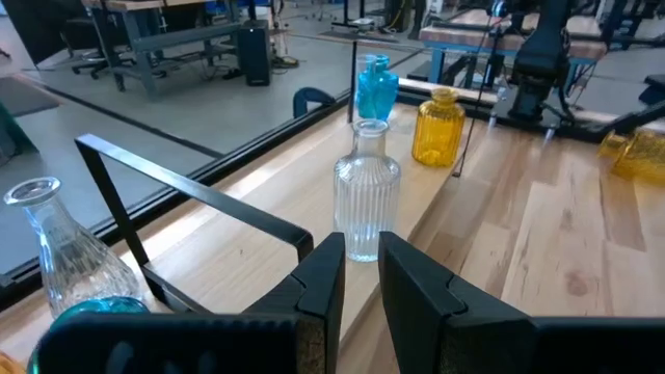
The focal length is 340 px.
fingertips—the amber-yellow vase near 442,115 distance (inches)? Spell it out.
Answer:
Fifteen inches.
